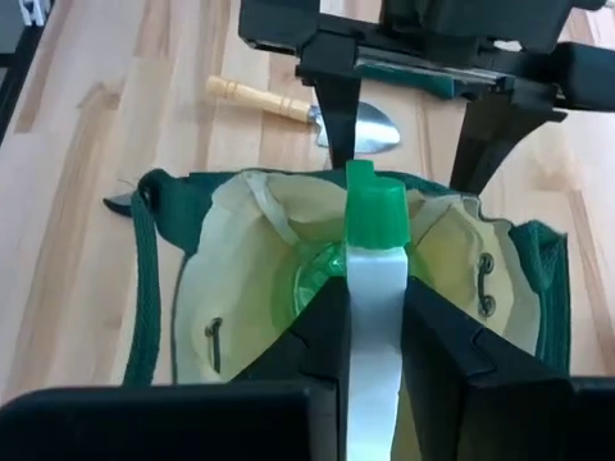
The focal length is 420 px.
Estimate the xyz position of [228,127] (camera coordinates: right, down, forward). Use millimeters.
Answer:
(-68, -90, 371)

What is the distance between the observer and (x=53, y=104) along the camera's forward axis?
40.0 centimetres

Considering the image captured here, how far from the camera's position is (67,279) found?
13.11 inches

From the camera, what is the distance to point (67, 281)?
333mm

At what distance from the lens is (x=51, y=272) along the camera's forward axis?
1.105 ft

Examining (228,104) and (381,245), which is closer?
(381,245)

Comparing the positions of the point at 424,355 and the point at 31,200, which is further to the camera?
the point at 31,200

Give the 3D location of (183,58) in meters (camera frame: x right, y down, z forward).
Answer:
(-0.117, -0.165, 0.406)

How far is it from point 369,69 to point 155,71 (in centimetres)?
20.2

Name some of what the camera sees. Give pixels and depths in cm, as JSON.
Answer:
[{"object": "green spray bottle", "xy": [376, 274], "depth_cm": 9.6}]

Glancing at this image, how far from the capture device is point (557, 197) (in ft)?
1.038

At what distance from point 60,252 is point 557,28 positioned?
35.8cm

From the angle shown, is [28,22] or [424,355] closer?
[424,355]

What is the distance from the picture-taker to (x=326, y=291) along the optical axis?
0.095 m

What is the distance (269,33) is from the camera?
0.175 m

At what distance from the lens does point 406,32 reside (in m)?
0.185

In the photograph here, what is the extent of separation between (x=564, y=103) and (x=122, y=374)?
1.052 ft

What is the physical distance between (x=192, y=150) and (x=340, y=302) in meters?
0.309
